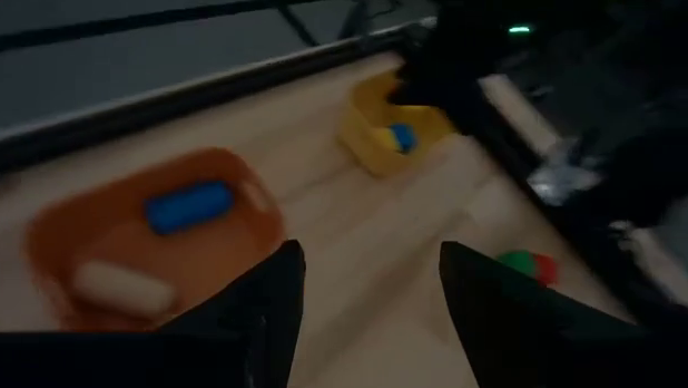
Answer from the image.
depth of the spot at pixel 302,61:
18 inches
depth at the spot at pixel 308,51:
18 inches
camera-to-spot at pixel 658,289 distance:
19 inches
